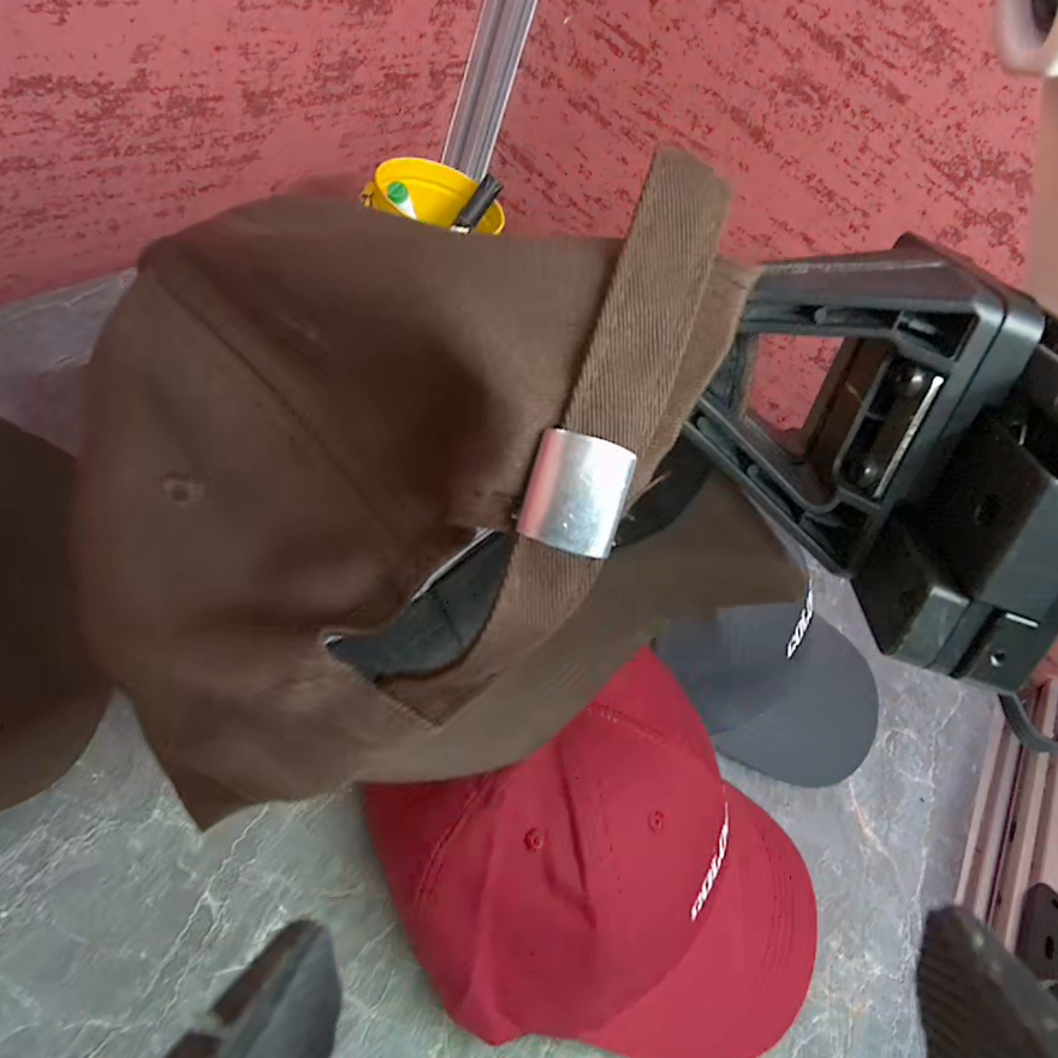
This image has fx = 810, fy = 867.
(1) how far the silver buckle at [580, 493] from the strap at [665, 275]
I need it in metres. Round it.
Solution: 0.04 metres
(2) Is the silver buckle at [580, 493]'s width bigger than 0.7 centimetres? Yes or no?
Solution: Yes
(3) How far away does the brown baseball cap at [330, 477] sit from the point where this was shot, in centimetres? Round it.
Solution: 17 centimetres
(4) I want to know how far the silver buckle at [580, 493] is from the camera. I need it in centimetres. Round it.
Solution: 14 centimetres
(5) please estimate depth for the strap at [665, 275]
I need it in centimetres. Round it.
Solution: 15 centimetres
